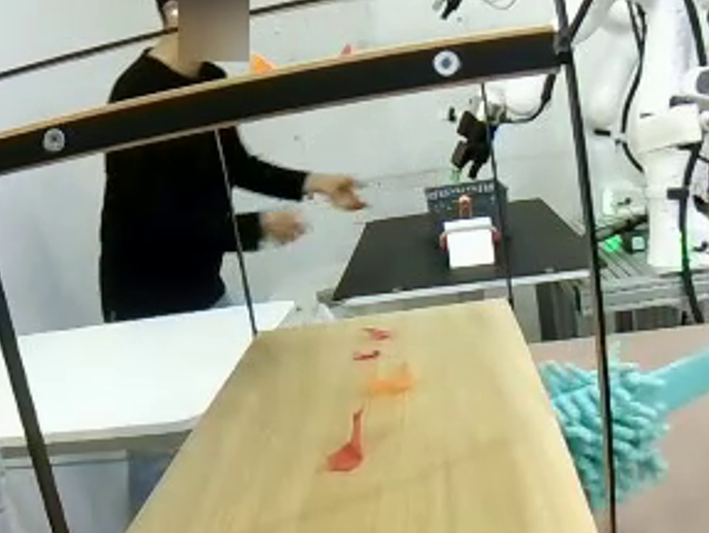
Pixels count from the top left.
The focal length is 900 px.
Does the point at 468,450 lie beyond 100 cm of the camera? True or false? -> False.
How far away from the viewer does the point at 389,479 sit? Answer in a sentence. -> From the viewpoint of this photo, the point at 389,479 is 39.2 cm away.
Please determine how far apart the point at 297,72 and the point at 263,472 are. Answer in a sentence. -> As the crow flies, the point at 297,72 to the point at 263,472 is 20.6 cm.
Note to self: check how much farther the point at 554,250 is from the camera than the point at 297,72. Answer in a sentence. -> Seen from the camera, the point at 554,250 lies further off than the point at 297,72 by about 180.5 cm.
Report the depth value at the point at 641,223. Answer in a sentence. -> The photo places the point at 641,223 at a depth of 241.8 cm.
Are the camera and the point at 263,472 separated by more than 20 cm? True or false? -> True.
